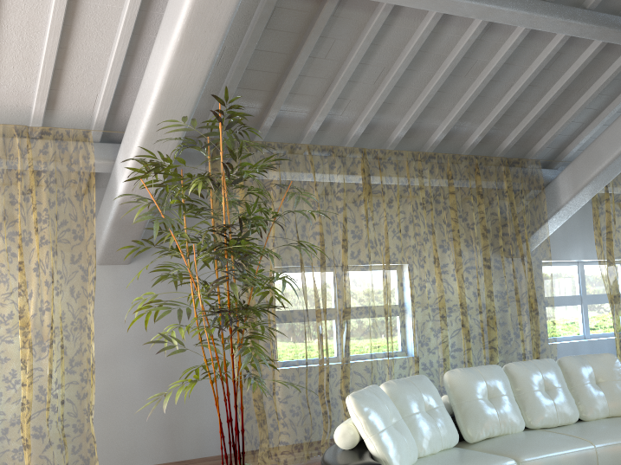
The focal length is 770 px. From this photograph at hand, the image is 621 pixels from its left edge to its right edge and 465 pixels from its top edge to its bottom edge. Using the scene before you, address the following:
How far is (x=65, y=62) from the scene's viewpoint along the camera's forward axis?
204 inches

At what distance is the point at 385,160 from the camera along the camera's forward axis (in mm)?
11789

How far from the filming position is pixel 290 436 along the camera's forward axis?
35.2ft

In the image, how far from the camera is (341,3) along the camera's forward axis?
5.30 meters

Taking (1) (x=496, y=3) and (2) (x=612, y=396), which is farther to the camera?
(1) (x=496, y=3)

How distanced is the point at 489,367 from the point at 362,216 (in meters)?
7.09

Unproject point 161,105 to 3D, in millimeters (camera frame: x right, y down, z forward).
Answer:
(-943, -809, 4907)

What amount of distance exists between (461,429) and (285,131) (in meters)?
2.99

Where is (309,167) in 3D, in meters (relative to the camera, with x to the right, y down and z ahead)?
(-0.01, -0.98, 11.58)

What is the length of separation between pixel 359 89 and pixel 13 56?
2568 mm

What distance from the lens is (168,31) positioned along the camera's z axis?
4.54 meters

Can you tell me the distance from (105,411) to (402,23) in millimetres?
3843

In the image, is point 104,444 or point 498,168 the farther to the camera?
point 498,168

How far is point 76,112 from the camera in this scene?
18.5 feet

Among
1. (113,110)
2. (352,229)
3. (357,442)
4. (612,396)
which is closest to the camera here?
(357,442)

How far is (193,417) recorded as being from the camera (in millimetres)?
6616

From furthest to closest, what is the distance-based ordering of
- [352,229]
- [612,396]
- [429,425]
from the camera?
1. [352,229]
2. [612,396]
3. [429,425]

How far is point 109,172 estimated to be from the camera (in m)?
5.90

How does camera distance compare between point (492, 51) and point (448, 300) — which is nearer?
point (492, 51)

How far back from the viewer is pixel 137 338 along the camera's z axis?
648cm

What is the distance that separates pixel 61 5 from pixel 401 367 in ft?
25.6

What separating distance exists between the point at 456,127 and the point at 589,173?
1435mm

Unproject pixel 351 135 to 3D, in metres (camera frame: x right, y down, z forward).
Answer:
(0.35, -0.84, 6.60)
